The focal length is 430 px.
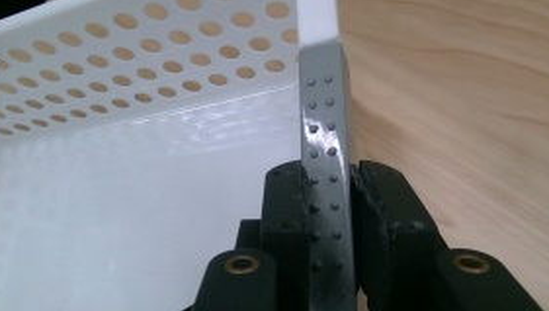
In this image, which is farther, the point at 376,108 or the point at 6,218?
the point at 6,218

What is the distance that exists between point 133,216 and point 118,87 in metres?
0.062

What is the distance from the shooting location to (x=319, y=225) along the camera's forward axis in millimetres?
87

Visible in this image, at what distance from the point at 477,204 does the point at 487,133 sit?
0.028 meters

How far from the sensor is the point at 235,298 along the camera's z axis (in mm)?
63

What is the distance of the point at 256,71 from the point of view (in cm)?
19.0

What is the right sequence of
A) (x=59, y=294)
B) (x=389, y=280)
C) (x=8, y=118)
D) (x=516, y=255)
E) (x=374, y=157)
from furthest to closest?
(x=8, y=118)
(x=59, y=294)
(x=374, y=157)
(x=516, y=255)
(x=389, y=280)

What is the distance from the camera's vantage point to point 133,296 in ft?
0.628

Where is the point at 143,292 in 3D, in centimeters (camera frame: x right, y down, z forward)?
(-5.8, 6.1, 19.0)

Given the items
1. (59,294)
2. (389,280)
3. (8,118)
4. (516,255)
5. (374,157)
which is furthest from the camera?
(8,118)

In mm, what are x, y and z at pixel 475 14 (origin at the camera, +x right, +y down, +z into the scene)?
(85, -59, 177)

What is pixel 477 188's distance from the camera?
0.152 metres

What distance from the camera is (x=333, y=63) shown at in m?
0.100

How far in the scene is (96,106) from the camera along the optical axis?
0.222 meters

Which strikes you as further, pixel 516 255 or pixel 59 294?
pixel 59 294

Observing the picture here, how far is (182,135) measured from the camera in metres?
0.212

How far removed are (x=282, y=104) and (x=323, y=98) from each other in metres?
0.097

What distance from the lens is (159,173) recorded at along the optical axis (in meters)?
0.210

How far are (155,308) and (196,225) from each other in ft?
0.130

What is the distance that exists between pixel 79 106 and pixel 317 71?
165mm

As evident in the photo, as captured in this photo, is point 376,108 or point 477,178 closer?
point 477,178

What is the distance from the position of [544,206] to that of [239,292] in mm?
125

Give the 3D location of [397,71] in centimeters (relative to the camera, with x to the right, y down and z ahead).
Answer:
(5.3, -3.6, 18.2)
